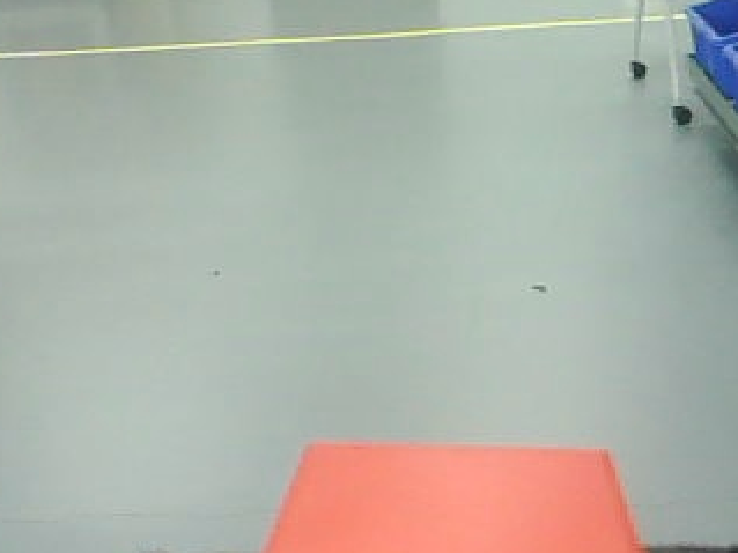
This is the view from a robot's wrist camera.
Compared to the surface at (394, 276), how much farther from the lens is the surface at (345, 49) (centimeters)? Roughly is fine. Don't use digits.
One hundred sixty-two centimetres.
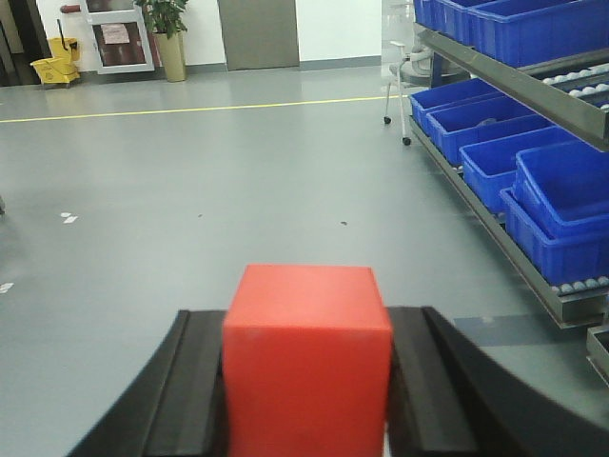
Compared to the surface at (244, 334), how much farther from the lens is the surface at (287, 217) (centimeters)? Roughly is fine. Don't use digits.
Two hundred fifteen centimetres.
